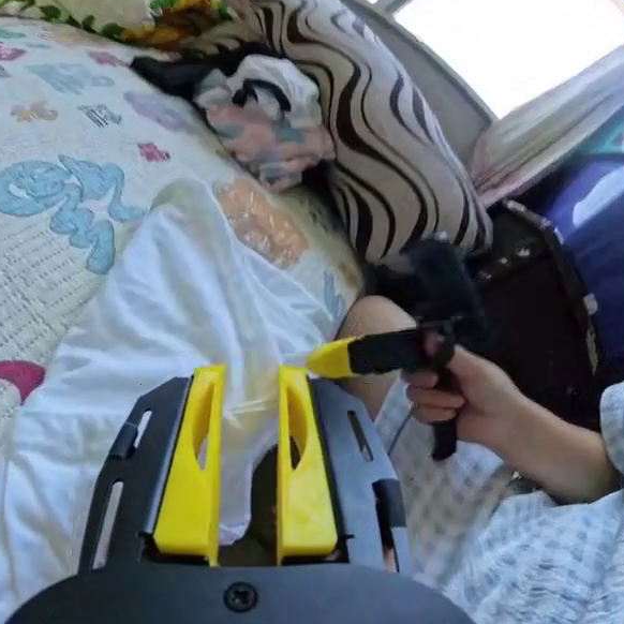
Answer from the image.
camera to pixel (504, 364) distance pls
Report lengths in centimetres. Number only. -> 60.1
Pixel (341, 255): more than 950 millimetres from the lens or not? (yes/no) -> no
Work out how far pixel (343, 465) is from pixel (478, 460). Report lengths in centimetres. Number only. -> 37.2
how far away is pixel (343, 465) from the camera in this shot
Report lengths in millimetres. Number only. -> 76
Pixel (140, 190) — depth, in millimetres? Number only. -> 366
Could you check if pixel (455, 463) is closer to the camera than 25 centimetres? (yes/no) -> no
